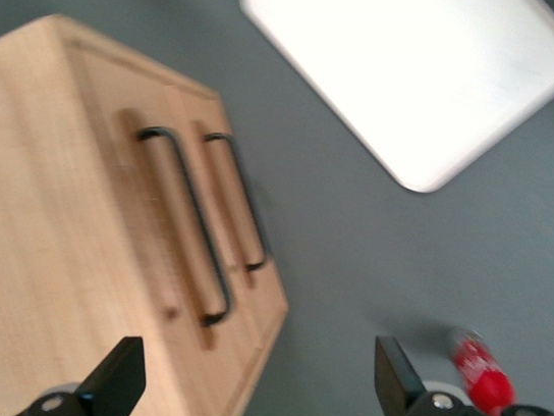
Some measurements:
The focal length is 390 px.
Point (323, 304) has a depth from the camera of 60 centimeters.
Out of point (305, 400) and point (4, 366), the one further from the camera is point (305, 400).
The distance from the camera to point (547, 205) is 52 centimeters.
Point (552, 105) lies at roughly 51 centimeters from the camera.
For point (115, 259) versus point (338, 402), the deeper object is point (338, 402).
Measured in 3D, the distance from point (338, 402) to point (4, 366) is 48 centimeters.
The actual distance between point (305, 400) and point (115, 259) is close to 48 centimeters.
